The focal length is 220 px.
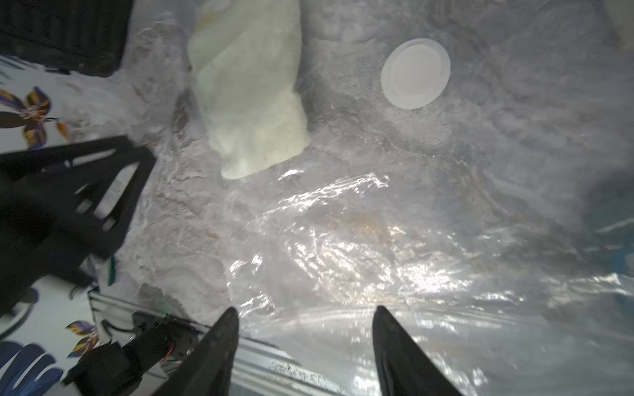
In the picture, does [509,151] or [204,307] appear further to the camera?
[204,307]

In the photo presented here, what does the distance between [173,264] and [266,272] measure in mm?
211

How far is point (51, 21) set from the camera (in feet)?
1.090

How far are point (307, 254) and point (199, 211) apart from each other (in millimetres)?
202

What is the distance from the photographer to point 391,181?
10.08 inches

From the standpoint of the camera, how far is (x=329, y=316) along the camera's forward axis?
30.9 centimetres

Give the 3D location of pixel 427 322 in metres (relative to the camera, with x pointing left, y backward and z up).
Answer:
(-0.137, -0.261, -0.138)

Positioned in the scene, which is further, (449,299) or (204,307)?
(204,307)

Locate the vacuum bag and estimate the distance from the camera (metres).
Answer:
(342, 240), 0.287 metres

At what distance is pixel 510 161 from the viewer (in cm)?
21.3

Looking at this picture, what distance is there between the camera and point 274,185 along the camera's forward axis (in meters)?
0.315

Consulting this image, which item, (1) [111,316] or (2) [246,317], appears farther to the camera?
(1) [111,316]

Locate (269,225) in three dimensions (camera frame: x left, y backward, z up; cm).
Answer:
(6.1, -32.7, -4.0)

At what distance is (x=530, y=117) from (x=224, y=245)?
0.406 metres

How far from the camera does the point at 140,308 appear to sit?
0.496 m

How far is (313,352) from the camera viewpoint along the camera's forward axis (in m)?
0.326

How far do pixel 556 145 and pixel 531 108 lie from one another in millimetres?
37

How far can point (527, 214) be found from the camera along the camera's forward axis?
0.213 m
